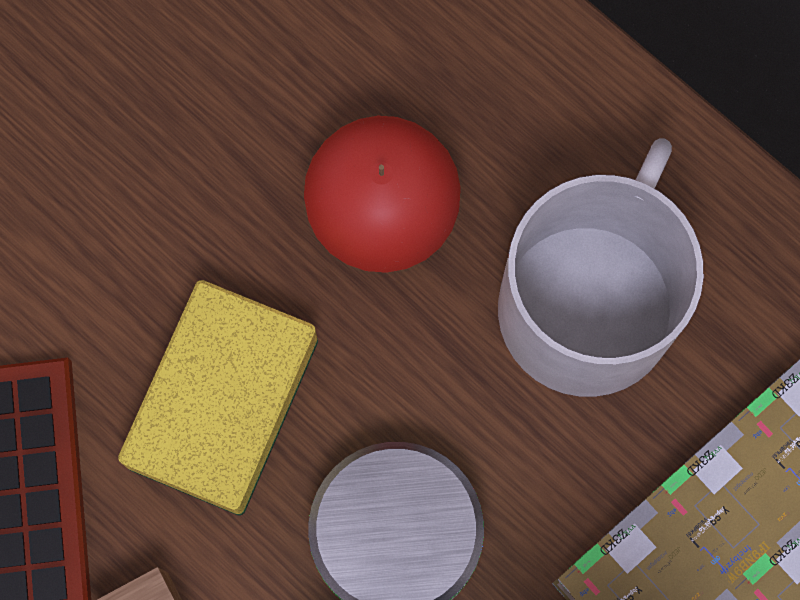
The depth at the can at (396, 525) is 83.6 cm.
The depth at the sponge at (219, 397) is 85.2 cm.
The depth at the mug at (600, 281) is 89.5 cm.
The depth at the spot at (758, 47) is 138.0 cm.
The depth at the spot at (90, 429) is 88.2 cm.
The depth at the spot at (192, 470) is 84.4 cm.
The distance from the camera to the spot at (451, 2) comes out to 93.3 cm.
